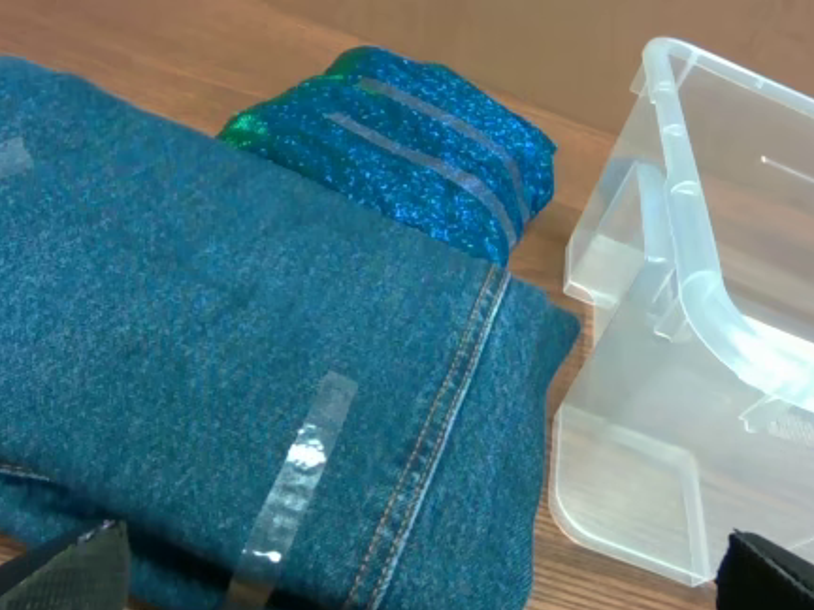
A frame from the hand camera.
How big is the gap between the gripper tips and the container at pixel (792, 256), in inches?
16.4 inches.

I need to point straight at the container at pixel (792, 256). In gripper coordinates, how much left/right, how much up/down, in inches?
9.9 inches to the right, 2.3 inches down.

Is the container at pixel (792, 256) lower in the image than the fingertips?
No.

